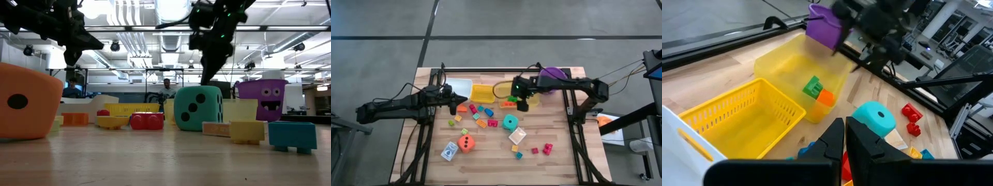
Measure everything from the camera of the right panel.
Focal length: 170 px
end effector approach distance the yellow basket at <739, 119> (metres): 0.173
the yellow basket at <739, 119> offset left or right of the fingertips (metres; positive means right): -0.173
